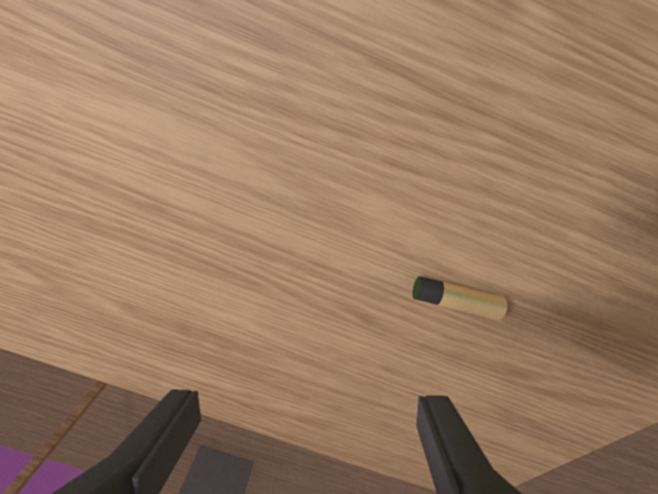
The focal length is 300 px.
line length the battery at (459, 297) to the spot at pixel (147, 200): 245mm
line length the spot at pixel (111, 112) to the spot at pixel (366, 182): 173mm
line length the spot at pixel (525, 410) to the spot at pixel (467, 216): 239mm
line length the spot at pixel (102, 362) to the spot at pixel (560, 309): 494mm
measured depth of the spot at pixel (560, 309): 229mm
